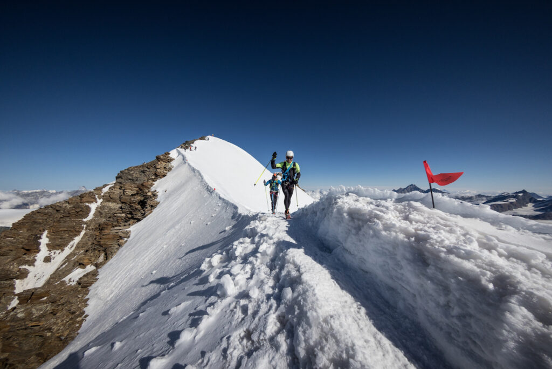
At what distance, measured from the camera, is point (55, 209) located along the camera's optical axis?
16.3 m

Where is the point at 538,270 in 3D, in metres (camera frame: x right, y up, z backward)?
(3.23, -1.06, -2.14)

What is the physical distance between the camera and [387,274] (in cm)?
329

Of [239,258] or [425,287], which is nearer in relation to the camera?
[425,287]

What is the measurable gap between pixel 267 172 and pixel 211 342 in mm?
29322

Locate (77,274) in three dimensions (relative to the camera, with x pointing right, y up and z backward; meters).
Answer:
(-15.14, -6.88, -13.27)

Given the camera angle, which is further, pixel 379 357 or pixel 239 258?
pixel 239 258

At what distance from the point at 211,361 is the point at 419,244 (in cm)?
383

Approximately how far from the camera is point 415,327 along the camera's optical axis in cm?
272

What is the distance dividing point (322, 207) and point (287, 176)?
2.72m

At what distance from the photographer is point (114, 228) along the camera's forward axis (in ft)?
50.2

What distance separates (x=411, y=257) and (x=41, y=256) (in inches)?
978

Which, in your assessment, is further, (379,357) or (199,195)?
(199,195)

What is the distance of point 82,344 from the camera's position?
6160 millimetres

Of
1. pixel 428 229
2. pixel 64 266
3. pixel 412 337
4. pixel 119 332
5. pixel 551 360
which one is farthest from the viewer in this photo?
pixel 64 266

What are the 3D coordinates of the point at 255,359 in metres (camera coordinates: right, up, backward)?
(-0.30, -2.61, -2.60)

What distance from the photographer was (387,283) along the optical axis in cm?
328

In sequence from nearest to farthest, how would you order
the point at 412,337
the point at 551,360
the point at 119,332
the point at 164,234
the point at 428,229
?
the point at 551,360
the point at 412,337
the point at 428,229
the point at 119,332
the point at 164,234

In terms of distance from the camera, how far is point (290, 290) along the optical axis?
322 centimetres

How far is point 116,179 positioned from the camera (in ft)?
67.0

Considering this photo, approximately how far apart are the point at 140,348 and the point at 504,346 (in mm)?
5663

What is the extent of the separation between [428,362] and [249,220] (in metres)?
6.27

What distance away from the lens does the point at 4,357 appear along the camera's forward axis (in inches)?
302
